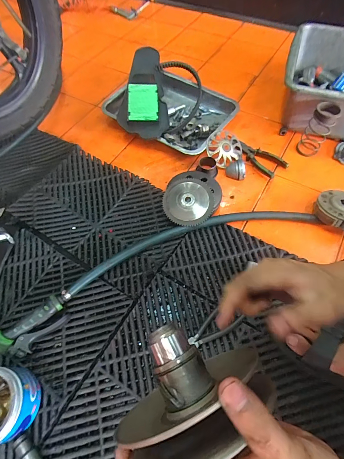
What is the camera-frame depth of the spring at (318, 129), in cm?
65.2
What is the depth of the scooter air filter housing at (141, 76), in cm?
75.5
